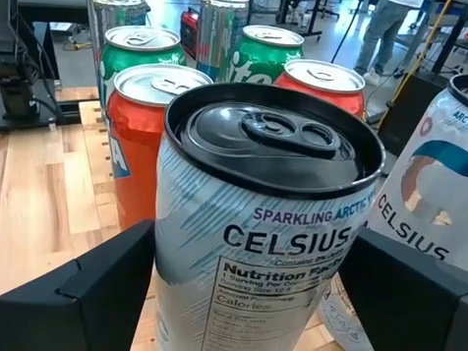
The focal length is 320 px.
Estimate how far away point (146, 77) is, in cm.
17.9
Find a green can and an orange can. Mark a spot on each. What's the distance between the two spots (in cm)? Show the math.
Green can: pixel (268, 46), depth ≈ 26.7 cm
Orange can: pixel (147, 84), depth ≈ 17.3 cm
Offset across the image ≈ 9.9 cm
Depth offset = 26.7 - 17.3 = 9.4 cm
Straight-line distance = sqrt(offset across the image^2 + depth offset^2) = sqrt(9.9^2 + 9.4^2) = 13.7 cm
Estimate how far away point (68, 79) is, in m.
2.72
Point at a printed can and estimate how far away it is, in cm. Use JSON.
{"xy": [222, 21], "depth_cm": 33.9}
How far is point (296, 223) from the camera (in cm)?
6.7
